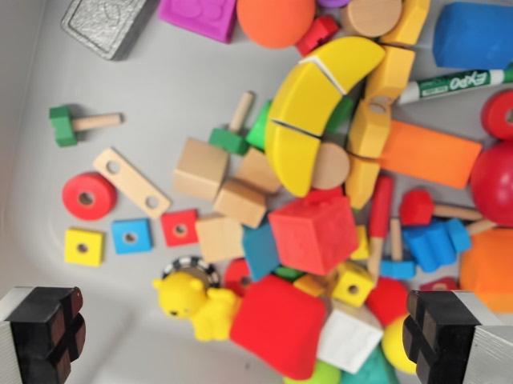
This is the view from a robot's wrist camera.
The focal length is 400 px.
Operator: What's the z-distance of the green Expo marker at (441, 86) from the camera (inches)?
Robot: 14.7
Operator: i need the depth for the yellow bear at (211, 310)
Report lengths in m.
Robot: 0.409
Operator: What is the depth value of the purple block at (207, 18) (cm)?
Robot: 32.0
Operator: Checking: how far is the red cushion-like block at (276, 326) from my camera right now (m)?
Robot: 0.369
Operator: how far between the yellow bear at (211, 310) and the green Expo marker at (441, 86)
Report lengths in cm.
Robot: 30.7
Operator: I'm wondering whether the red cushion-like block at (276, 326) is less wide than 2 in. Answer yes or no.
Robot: No.
